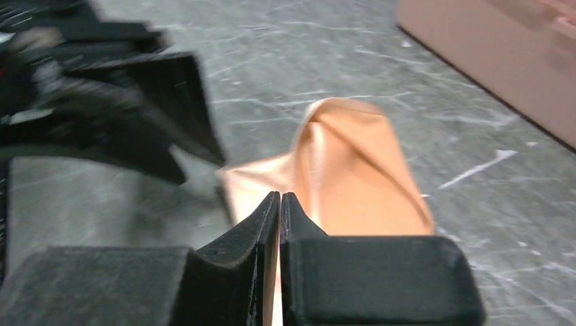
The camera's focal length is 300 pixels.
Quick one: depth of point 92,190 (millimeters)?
241
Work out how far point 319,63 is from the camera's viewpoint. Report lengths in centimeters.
34.3
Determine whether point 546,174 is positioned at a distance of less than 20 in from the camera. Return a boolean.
true
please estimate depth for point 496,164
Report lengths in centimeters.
27.9
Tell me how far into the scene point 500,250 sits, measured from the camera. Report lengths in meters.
0.232
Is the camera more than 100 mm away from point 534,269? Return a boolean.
true
